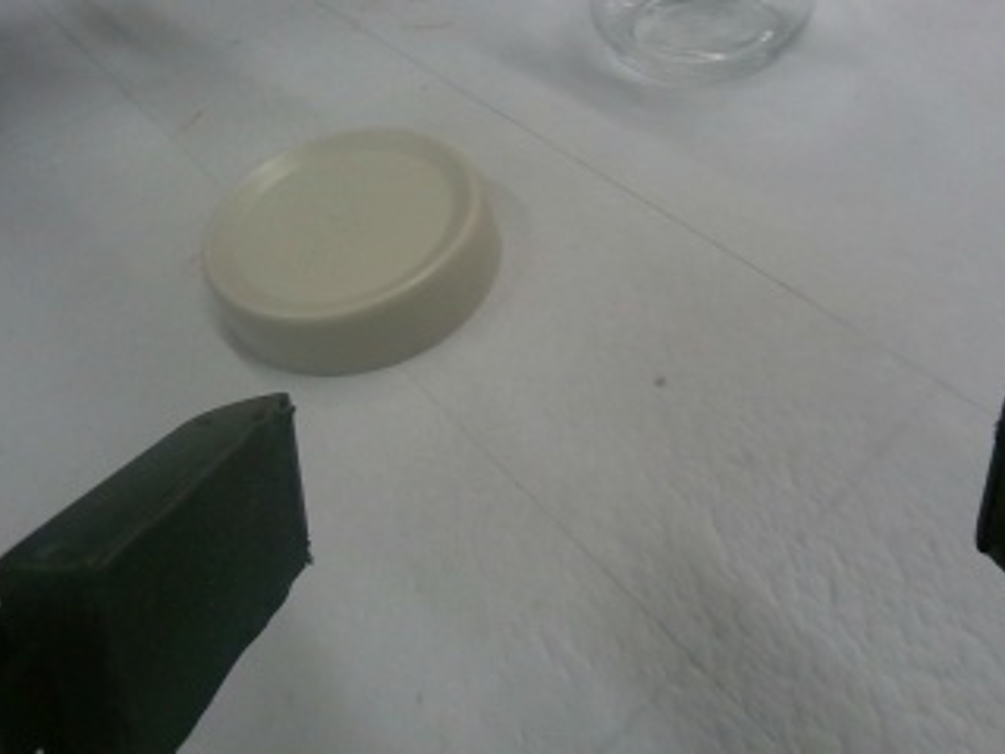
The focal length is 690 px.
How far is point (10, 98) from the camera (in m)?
0.281
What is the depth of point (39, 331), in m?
0.205
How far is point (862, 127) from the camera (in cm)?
22.8
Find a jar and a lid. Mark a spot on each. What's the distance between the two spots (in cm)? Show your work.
Jar: at (698, 32), depth ≈ 27.0 cm
Lid: at (350, 243), depth ≈ 18.8 cm
Gap in the image plane ≈ 14.9 cm
Depth gap = 27.0 - 18.8 = 8.2 cm
Total distance = √(gap in the image plane² + depth gap²) = √(14.9² + 8.2²) = 17.0 cm
